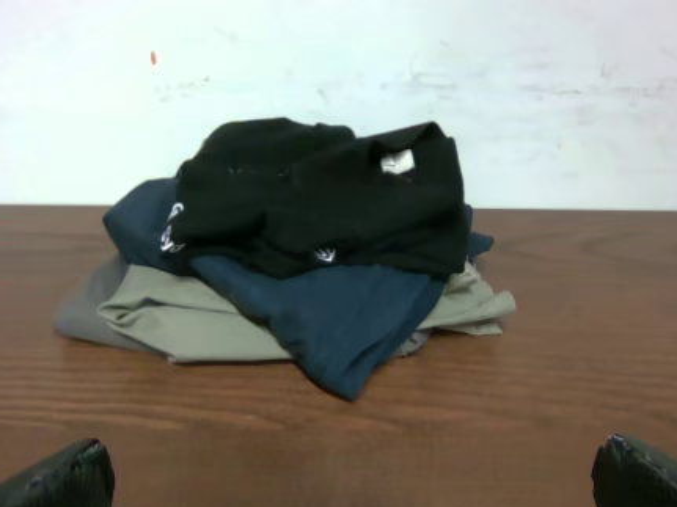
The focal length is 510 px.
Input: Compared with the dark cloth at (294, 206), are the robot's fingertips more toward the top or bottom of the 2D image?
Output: The robot's fingertips are nearer the bottom of the 2D image than the dark cloth at (294, 206).
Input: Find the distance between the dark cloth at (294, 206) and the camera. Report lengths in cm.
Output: Close to 35.7 cm.
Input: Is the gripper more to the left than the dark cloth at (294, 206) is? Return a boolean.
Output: false
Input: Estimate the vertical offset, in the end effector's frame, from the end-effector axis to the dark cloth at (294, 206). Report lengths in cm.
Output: Go 3.7 cm down.
